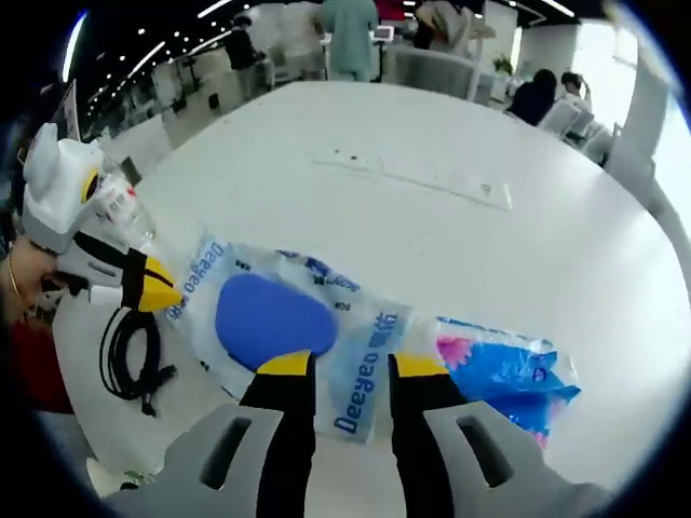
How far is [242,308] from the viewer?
169 mm

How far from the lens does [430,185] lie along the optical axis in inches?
10.87

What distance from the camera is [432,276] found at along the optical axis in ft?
0.644

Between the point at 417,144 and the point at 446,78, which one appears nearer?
the point at 417,144

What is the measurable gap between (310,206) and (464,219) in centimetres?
17.9

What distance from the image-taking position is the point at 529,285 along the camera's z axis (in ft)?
0.601

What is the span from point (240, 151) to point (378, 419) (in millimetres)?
447

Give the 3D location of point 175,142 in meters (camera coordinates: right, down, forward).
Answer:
(-2.787, -1.789, 2.522)

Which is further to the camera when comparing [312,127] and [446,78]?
[446,78]

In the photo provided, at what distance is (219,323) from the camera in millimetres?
161

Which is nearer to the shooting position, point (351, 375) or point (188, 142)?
point (351, 375)

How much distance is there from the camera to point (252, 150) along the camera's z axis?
1.175ft

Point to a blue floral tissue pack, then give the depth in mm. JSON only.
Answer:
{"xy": [507, 373], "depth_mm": 110}

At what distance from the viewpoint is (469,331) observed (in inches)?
6.35

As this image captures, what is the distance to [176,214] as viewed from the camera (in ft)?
0.877

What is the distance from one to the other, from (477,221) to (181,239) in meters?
0.366

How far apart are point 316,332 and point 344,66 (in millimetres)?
1916

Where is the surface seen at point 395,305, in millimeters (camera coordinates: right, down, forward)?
(33, 37, 162)

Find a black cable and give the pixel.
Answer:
[134,362]
